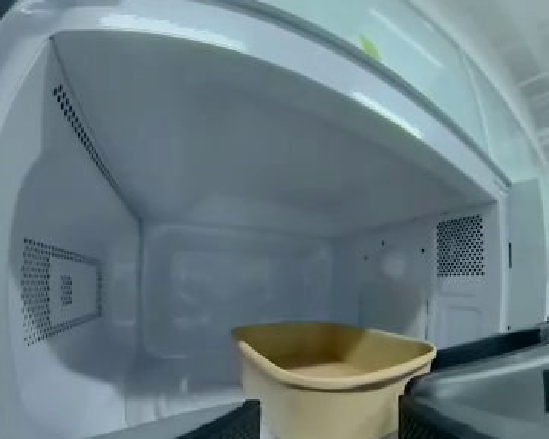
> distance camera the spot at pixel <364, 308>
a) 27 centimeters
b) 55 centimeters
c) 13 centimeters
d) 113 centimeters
a) 27 centimeters
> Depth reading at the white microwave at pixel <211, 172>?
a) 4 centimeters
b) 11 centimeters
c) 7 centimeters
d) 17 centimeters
d) 17 centimeters
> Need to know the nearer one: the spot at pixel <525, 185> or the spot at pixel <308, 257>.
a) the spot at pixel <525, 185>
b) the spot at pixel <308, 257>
a) the spot at pixel <525, 185>
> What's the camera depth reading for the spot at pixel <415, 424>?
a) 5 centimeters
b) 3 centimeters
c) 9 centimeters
a) 5 centimeters
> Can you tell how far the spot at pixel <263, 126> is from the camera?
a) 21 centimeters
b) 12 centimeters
b) 12 centimeters
